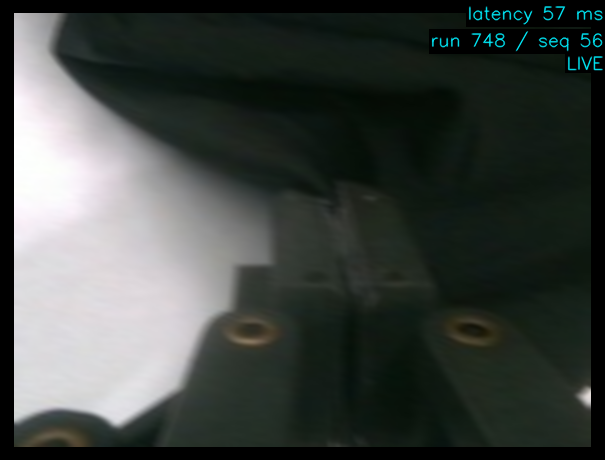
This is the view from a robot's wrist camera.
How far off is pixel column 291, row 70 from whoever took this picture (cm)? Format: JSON {"estimate_cm": 11.8}
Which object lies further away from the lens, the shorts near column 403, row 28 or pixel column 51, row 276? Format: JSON {"estimate": "shorts near column 403, row 28"}
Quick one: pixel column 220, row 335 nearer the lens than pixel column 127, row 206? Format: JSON {"estimate": true}
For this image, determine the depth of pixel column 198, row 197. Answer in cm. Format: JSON {"estimate_cm": 12.8}
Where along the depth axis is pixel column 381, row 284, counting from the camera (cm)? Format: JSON {"estimate_cm": 7.6}
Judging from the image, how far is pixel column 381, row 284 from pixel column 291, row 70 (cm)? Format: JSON {"estimate_cm": 5.8}
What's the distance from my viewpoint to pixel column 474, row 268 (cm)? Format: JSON {"estimate_cm": 12.0}
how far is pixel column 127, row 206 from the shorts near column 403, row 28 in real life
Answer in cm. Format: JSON {"estimate_cm": 7.6}
